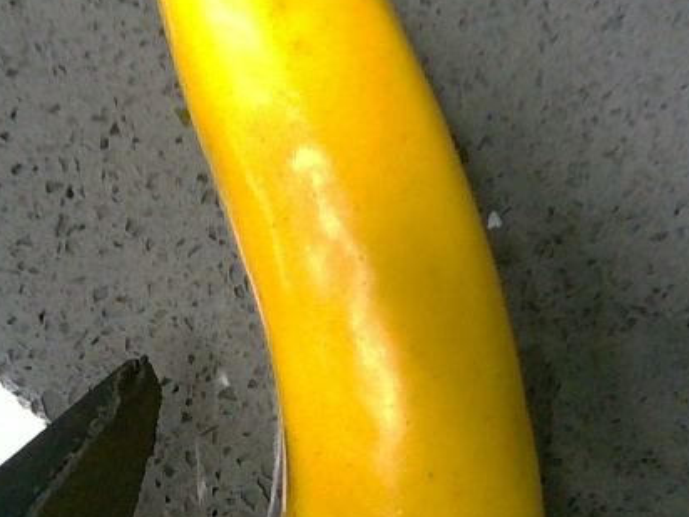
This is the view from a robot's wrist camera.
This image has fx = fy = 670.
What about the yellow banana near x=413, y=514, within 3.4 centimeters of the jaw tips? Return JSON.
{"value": true}
